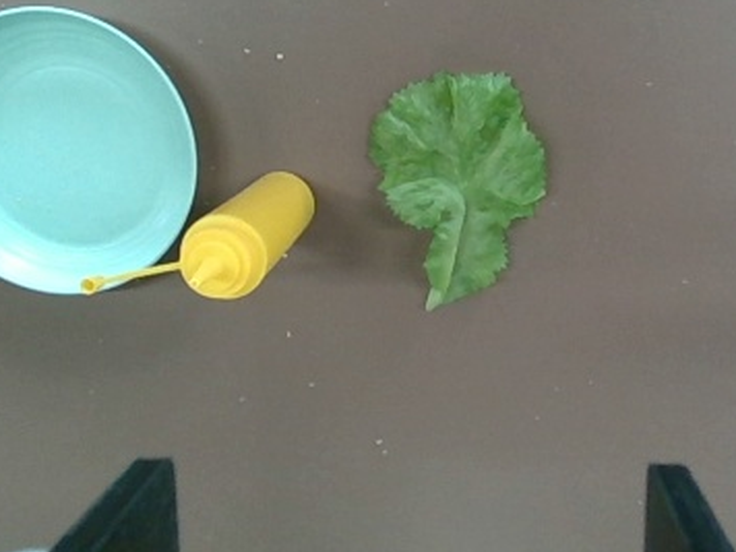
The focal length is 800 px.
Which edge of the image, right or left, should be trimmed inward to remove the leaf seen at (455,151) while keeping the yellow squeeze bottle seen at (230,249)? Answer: Right
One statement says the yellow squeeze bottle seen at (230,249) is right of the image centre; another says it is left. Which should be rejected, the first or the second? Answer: The first
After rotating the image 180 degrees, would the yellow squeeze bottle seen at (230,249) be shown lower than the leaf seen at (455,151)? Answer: No
